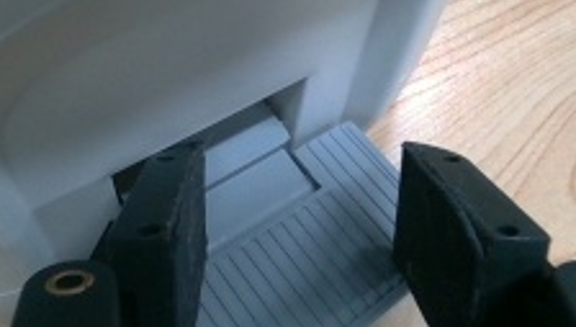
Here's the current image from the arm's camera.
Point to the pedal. x=284, y=276
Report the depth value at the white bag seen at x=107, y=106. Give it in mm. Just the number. White bag not found.
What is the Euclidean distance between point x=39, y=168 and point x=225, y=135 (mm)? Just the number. 42
